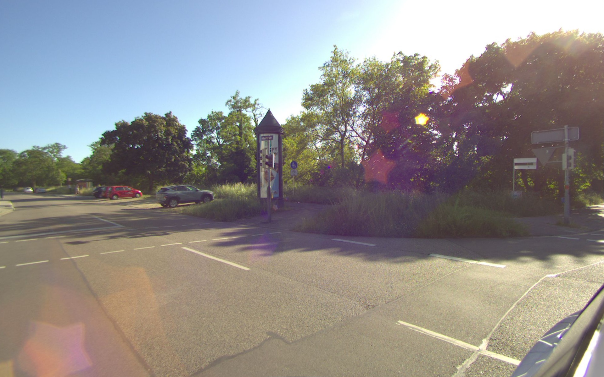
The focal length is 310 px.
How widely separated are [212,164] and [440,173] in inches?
1426

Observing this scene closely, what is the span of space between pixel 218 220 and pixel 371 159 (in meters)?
16.9

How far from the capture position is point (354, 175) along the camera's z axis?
84.7 feet

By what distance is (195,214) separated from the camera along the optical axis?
16.9 m

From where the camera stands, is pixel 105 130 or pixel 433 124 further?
pixel 105 130

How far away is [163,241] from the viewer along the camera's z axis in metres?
8.53

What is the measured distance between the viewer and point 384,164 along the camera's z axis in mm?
24118

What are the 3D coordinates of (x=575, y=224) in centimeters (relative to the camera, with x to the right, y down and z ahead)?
(1083, 148, 1220)

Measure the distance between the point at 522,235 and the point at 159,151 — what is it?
142 feet

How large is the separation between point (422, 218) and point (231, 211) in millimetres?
8333

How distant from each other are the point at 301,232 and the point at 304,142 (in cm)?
1437

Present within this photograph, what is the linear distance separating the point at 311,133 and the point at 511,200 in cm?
1404

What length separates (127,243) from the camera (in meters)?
8.24

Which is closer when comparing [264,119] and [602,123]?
[264,119]

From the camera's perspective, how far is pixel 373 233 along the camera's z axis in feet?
32.6

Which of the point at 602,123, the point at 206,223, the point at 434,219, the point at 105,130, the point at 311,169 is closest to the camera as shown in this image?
the point at 434,219

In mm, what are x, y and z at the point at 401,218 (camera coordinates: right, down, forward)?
(3424, 1072, 10312)

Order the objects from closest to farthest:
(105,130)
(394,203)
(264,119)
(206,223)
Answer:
(394,203) → (206,223) → (264,119) → (105,130)

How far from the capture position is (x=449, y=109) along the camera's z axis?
2154cm

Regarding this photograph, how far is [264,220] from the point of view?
44.0 feet

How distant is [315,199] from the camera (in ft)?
67.6

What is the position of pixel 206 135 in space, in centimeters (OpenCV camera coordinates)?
(-1607, -828, 5467)

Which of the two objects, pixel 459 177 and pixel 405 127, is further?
pixel 405 127
